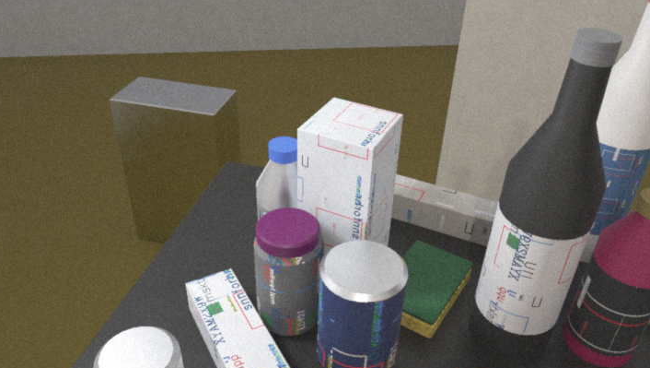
which is deeper the spot at (5,239) or the bottle seen at (545,212)
the spot at (5,239)

Find the distance between the can seen at (360,310) and the camera. I need it in metres.
0.447 meters

At what distance from the camera does the box seen at (349,171) appear (metres)?
0.488 meters

What's the straight distance from the can seen at (360,310) over to the box seen at (349,171) (metres)?
0.118 meters

distance camera the spot at (259,236)
I need it in metres.
0.492 meters

Which sits further from the lens, the spot at (61,241) or the spot at (320,187)?
the spot at (61,241)

At what distance from the camera does the spot at (341,288) appear (metres)?
0.447 meters

Between the spot at (367,361) and the bottle seen at (545,212), how far is it (metres)?
0.192 meters

